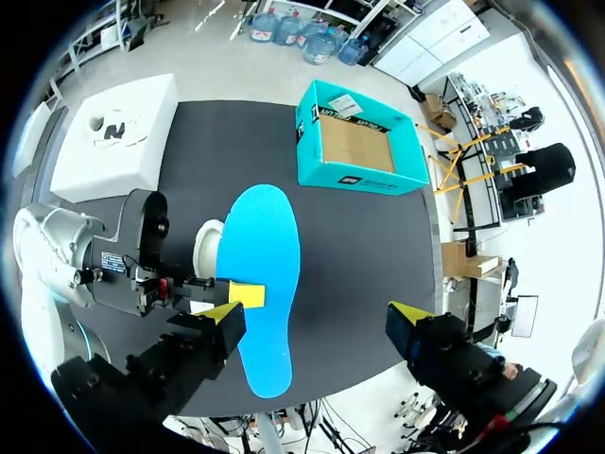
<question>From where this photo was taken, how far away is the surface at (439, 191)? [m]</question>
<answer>1.89 meters</answer>
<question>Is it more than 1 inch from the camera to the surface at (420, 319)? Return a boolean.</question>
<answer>true</answer>
